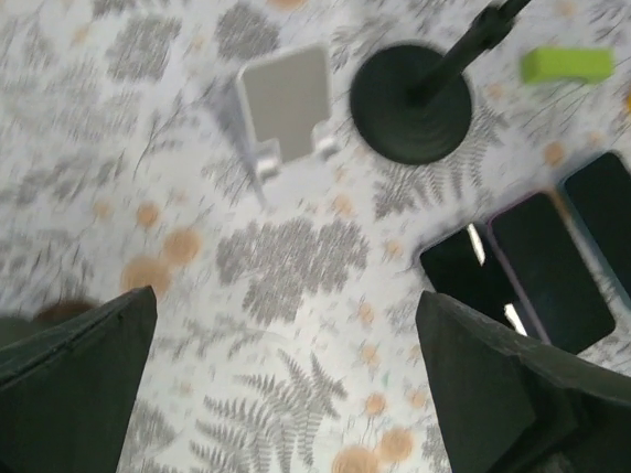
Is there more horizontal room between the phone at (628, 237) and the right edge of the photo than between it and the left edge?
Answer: no
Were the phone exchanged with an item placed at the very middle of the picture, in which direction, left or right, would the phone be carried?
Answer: left
